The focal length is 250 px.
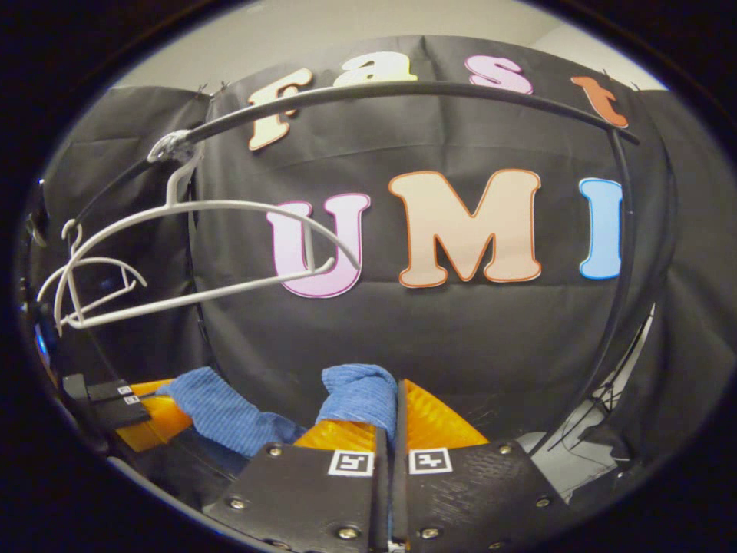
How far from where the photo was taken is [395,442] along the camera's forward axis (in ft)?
0.252

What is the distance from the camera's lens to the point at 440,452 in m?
0.060

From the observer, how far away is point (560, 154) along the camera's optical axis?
39.3 cm

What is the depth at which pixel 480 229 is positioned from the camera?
502 millimetres

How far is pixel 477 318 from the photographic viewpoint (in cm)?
54.3

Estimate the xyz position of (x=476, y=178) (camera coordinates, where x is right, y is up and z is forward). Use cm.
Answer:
(24.0, 25.6, 47.9)

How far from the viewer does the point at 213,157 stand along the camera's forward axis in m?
0.678

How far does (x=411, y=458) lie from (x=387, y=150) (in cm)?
63.9

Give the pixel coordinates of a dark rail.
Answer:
(404, 92)

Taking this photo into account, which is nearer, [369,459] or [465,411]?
[369,459]

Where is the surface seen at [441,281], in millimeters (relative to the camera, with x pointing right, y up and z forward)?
(172, -13, 557)

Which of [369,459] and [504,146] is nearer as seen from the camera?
[369,459]

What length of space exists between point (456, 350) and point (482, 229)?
0.347 metres

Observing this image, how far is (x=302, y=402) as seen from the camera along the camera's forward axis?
0.725 metres

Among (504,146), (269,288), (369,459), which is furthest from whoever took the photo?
(269,288)

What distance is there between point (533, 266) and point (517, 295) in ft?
0.284

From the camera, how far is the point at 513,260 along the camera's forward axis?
49.5 cm

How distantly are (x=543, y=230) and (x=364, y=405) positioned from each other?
1.891 feet
